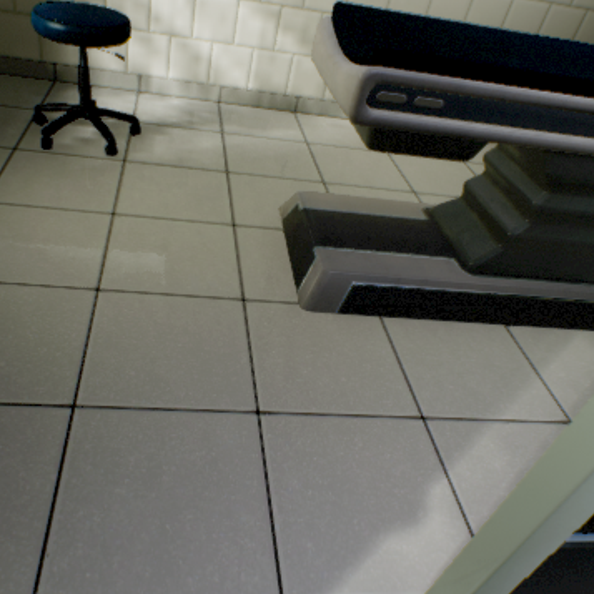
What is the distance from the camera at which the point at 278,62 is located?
331 centimetres

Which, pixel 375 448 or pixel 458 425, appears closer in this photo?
pixel 375 448

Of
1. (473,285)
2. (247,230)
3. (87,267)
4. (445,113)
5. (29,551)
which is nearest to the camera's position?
(29,551)

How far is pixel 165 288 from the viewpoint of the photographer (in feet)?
6.00

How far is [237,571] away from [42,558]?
41 cm

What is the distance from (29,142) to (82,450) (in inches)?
70.7

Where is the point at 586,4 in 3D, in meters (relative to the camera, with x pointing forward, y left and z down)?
(3.43, -1.74, -1.78)

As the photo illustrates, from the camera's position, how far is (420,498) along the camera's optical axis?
1404mm

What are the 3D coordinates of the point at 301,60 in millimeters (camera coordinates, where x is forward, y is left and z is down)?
(3330, -16, -1468)

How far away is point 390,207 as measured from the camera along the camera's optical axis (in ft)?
7.82

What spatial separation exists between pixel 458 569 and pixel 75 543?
0.77 metres

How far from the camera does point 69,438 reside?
4.23ft

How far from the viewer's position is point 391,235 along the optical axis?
2185 millimetres

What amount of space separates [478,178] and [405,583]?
166cm

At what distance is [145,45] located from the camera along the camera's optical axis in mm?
3107

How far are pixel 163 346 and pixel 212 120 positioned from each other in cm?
194

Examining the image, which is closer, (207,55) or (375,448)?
(375,448)

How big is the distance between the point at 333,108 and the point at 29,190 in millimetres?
2107

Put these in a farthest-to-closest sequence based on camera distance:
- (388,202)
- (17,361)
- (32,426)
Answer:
(388,202) → (17,361) → (32,426)

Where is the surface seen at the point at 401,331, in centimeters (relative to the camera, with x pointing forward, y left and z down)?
(193, -36, 12)

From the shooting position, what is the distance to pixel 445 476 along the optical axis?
1.48m

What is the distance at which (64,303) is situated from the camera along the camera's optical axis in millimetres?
1658

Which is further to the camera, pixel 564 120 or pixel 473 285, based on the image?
pixel 473 285
